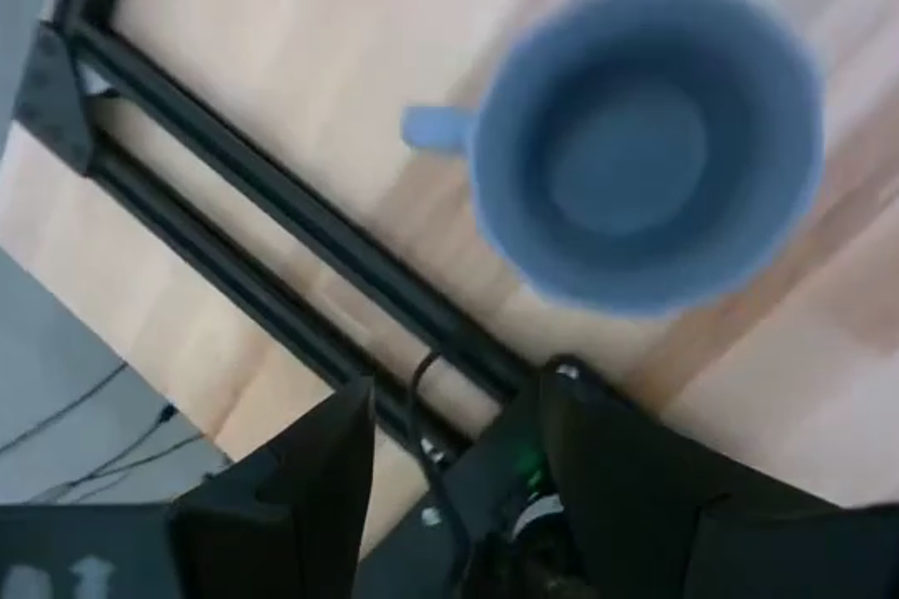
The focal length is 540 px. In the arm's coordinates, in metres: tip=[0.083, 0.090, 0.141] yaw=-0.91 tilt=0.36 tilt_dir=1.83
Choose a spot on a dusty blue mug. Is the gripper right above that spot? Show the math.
Dusty blue mug: at (638, 140)
Where the gripper would land: (538, 278)
Offset right in the picture ≈ 0.039 m
Offset up in the picture ≈ 0.061 m
Picture right, in the arm's axes = (cos(yaw), sin(yaw)) = (cos(-0.91), sin(-0.91)) = (0.614, -0.790)
Picture up, in the arm's axes = (-sin(yaw), cos(yaw)) = (0.790, 0.614)
Move = offset right × picture right + offset up × picture up = 0.039 × (0.614, -0.790) + 0.061 × (0.790, 0.614) = (0.072, 0.007) m
Goal = tip + move = (0.083, 0.090) + (0.072, 0.007) = (0.155, 0.097) m
Length of the move = √(0.072² + 0.007²) = 0.072 m
Lined up (within 0.02 m)? 0.072 ≥ 0.02, so no
